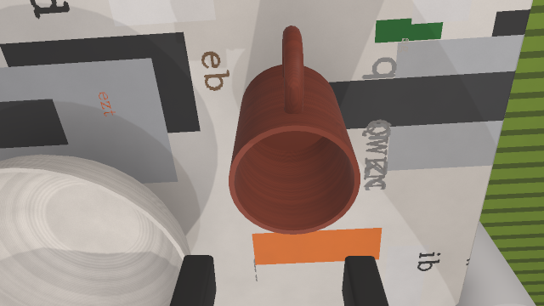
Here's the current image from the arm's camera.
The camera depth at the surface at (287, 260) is 38 cm.
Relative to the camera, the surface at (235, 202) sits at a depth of 22 cm.
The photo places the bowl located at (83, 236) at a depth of 36 cm.
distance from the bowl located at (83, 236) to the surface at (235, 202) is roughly 20 cm
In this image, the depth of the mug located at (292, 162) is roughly 30 cm.
